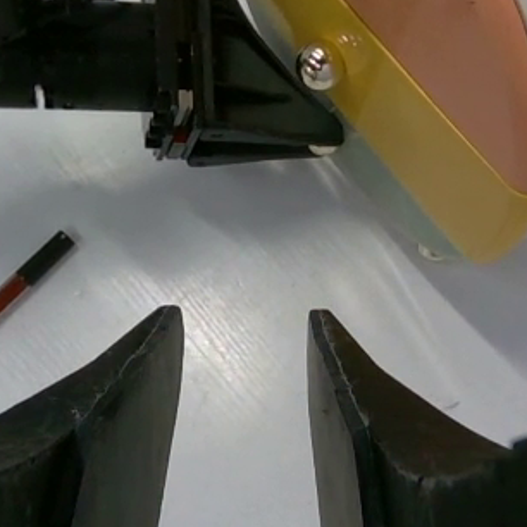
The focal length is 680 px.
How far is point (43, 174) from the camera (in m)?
0.452
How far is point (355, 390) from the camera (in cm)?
9.6
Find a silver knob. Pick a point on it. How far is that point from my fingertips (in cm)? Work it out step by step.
Where the fingertips would meet: pixel (241, 325), depth ≈ 14.9 cm
Silver knob: pixel (316, 66), depth ≈ 30.2 cm
Forward = object depth - fingertip depth = 30.2 - 14.9 = 15.3 cm
Right of the fingertips ≈ 2.7 cm
Down from the fingertips ≈ -9.6 cm
Straight-line distance = √(forward² + right² + down²) = √(15.3² + 2.7² + (-9.6)²) = 18.3 cm
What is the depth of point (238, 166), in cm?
44.1
